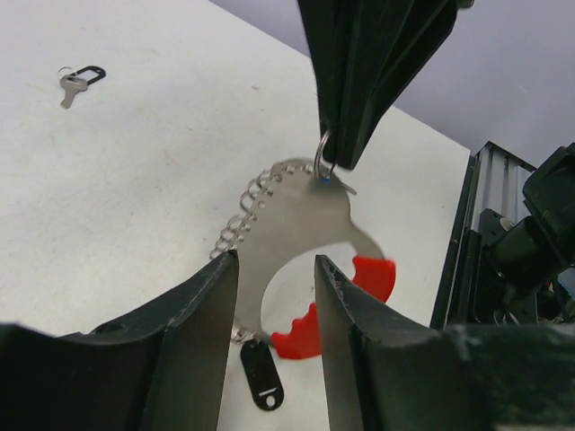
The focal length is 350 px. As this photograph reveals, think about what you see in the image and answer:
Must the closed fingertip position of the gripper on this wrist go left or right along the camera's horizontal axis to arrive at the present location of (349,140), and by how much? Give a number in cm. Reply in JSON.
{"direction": "right", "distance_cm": 3.2}

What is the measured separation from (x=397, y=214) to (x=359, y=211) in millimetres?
52

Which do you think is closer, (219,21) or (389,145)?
(389,145)

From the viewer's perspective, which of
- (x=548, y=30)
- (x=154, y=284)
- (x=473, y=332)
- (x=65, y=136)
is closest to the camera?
(x=473, y=332)

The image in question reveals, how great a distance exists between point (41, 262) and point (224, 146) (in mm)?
209

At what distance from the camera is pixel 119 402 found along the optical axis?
5.4 centimetres

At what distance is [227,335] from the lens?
0.416 ft

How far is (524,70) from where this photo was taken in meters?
0.53

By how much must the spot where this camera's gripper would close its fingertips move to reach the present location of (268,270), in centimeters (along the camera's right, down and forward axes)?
(-0.3, 0.6, 1.2)

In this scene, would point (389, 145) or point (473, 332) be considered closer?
point (473, 332)

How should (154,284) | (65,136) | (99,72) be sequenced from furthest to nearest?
1. (99,72)
2. (65,136)
3. (154,284)

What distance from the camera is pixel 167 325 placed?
2.96 inches

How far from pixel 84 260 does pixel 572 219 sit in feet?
1.30

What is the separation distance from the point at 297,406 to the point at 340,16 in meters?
0.23

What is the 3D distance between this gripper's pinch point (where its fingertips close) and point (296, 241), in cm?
1.6

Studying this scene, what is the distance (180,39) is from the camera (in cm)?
51.5

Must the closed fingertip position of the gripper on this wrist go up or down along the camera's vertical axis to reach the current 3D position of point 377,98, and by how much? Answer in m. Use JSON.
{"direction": "up", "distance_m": 0.068}

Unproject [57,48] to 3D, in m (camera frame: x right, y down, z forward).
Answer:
(-0.268, -0.201, 0.409)

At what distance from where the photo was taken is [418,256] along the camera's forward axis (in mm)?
376

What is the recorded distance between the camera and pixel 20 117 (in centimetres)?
32.5

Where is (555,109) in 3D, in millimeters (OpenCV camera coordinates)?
(419, -170, 541)

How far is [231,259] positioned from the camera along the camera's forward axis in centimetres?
13.5

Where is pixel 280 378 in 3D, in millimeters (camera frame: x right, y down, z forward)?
(-3, 112, 248)

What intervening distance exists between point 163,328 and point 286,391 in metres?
0.20

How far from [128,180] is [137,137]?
6.1 centimetres

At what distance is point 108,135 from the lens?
346 mm

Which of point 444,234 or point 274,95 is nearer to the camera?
point 444,234
